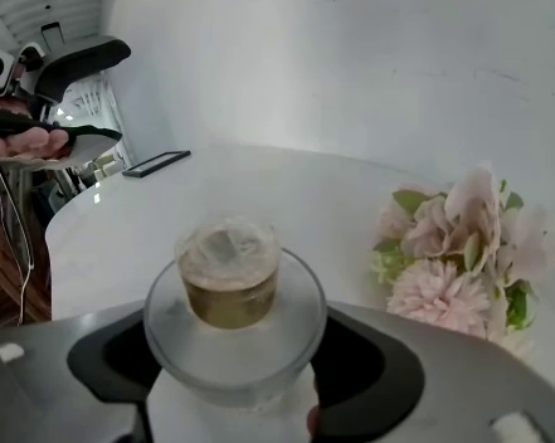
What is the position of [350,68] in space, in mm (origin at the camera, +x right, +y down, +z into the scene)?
(146, -271, 285)

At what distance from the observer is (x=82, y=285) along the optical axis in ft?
0.492

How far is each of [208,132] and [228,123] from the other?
15.8cm

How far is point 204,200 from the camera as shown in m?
0.294

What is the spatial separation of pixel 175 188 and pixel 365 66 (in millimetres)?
433

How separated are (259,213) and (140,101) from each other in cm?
162.7

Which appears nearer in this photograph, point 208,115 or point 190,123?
point 208,115

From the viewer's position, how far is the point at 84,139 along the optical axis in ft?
0.290

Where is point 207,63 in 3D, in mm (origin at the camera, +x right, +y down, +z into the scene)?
(-213, -528, 480)

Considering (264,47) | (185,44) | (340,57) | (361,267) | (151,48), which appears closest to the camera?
(361,267)

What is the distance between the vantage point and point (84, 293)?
0.464 ft

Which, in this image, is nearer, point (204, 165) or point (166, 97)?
point (204, 165)

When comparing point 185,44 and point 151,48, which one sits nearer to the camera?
point 185,44

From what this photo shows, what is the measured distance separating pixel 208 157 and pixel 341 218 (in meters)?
0.429

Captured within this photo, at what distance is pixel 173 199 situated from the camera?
12.26 inches

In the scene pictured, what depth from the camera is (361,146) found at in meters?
0.358

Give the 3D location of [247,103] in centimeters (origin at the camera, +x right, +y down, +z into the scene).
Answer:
(-7.6, -33.8, 48.1)

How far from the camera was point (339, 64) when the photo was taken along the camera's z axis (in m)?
0.292

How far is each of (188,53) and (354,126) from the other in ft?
2.177

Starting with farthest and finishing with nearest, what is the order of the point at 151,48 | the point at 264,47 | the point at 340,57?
the point at 151,48 → the point at 264,47 → the point at 340,57

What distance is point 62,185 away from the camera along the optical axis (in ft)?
5.263

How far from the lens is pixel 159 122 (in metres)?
0.995

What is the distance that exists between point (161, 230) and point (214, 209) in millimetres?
83
